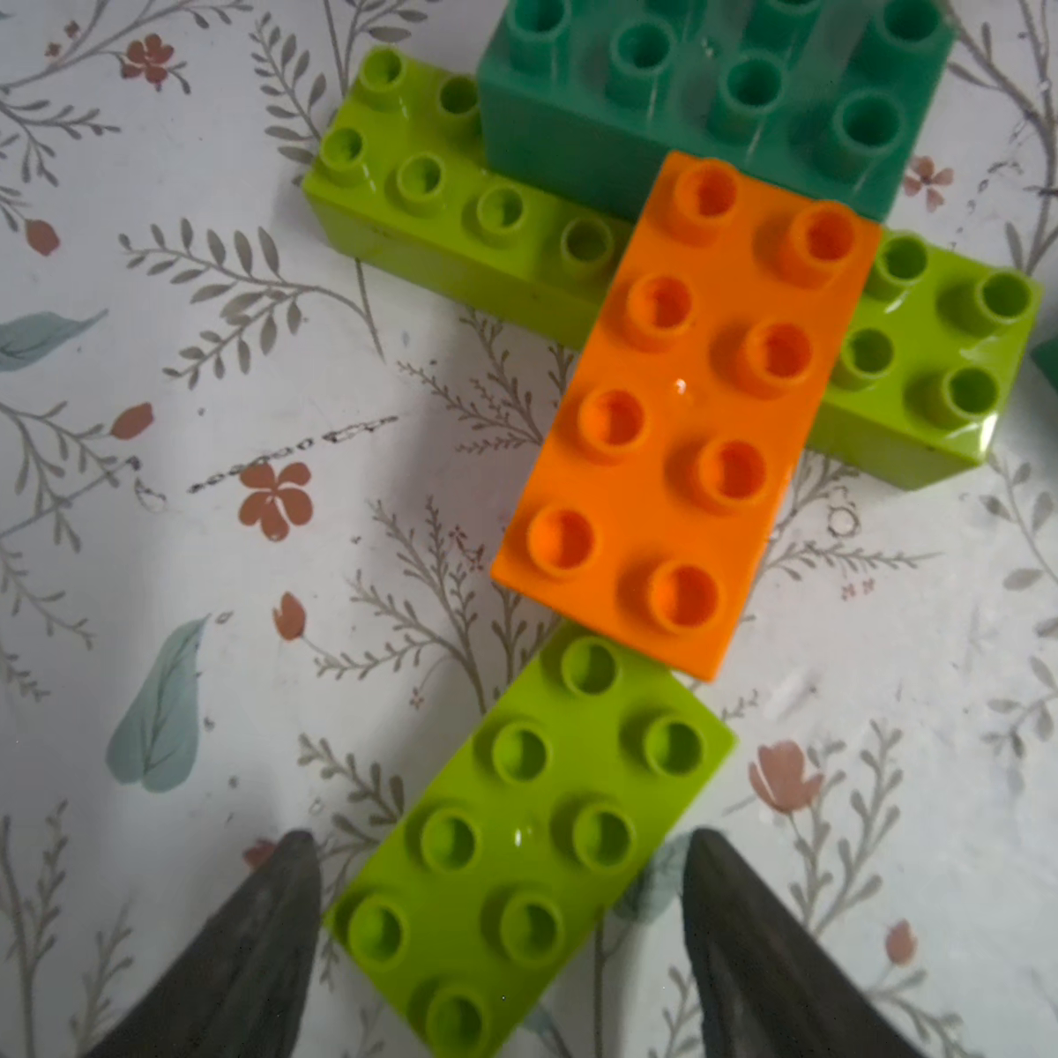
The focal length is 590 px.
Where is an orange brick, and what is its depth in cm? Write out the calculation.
Location: (685, 413)
Opposite edges: (601, 632), (773, 187)
Span in pixels = √((773 - 601)² + (632 - 187)²) = 477 px
True span ≈ 6.4 cm
Depth = focal length × true span / span in pixels = 590 × 6.4 / 477 = 7.9 cm
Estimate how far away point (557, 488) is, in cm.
8.2
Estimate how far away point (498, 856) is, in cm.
8.9
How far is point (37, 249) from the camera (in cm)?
13.0
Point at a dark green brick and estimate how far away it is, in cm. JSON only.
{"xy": [713, 91], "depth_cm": 9.0}
